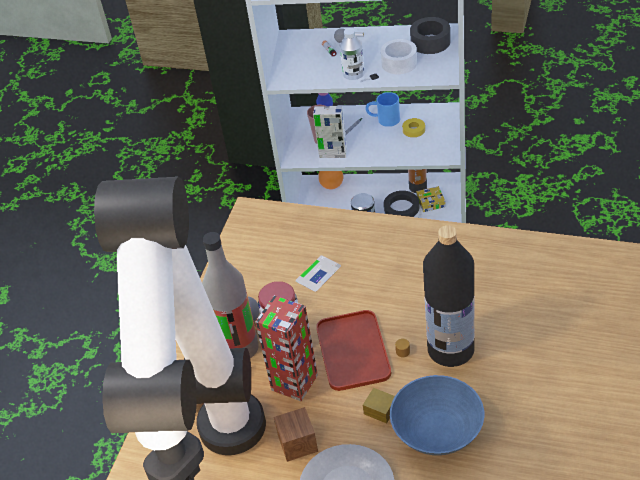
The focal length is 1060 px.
From where the picture was taken, the card @ <318, 273> is about 2.2m away.
The bowl @ <437, 414> has a depth from the camera of 1.9m.
From the lens, the bottle @ <228, 297> is about 1.9m away.
In this image, the depth of the spot at <160, 345> is roughly 1.4m.
Measured point to point, the card @ <318, 273> and the bottle @ <228, 297> are 0.3m apart.
From where the picture was taken, the spot at <259, 412> is about 1.9m away.
